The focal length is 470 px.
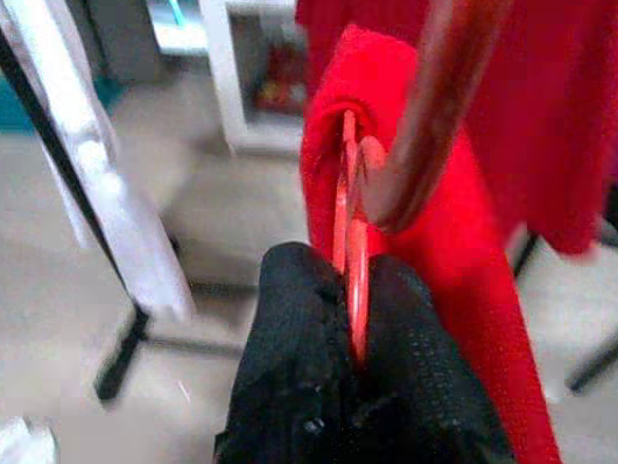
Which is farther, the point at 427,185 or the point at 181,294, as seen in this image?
the point at 181,294

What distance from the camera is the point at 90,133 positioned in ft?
1.39

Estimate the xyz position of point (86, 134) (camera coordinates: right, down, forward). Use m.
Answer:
(-0.203, -0.089, 0.423)

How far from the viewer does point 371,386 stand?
0.07 m

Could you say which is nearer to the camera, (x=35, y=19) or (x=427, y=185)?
(x=427, y=185)

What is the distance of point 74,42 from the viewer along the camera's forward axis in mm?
386

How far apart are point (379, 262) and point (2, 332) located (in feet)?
3.42

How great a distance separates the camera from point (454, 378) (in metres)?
0.06

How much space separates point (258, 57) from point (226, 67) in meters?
0.12

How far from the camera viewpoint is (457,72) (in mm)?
54

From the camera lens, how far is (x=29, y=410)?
804mm

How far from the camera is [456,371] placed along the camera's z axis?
6.3cm

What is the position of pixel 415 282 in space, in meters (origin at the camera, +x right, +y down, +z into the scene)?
(0.018, 0.008, 0.078)

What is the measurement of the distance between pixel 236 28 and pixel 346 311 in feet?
3.27

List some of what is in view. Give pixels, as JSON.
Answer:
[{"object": "red hanger", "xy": [397, 149]}]

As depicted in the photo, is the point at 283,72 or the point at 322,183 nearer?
the point at 322,183

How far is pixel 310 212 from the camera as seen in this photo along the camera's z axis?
12.9 centimetres
